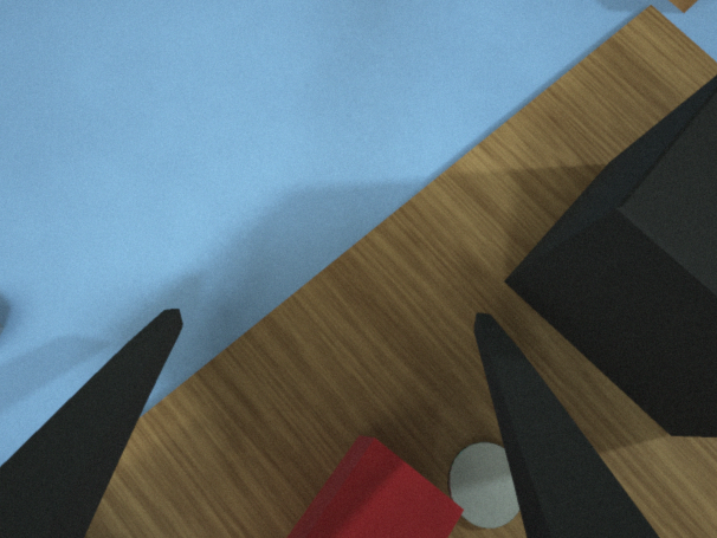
The camera is separated from the coin at column 483, row 485 by 13.7 centimeters.
For the box at column 658, row 266 versus pixel column 131, row 97, closer to the camera is the box at column 658, row 266.
The camera is separated from pixel column 621, row 118 by 18.8 centimeters.
The distance from the camera to pixel column 224, row 167 is 16.1 centimeters.
The distance from the camera to pixel column 582, row 46 is 20.0 centimeters.
